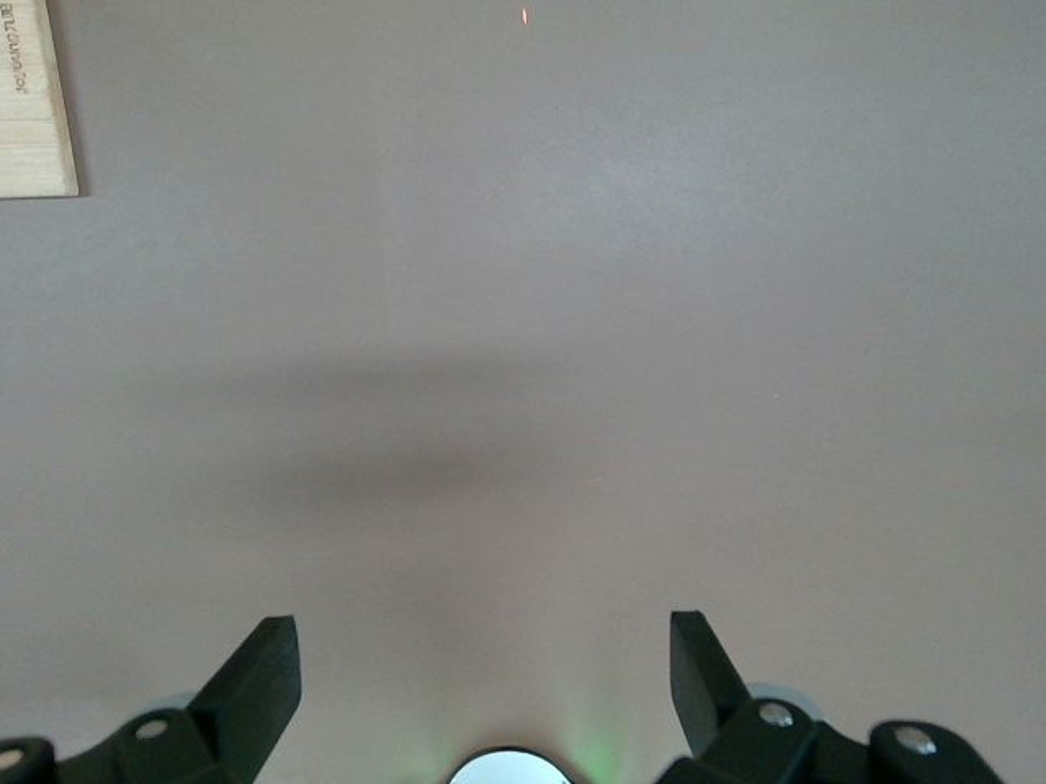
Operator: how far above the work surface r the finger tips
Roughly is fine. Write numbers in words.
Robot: Forty-five centimetres.
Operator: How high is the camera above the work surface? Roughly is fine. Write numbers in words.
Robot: Sixty centimetres.
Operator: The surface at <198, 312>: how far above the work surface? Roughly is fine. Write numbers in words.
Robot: Zero centimetres.
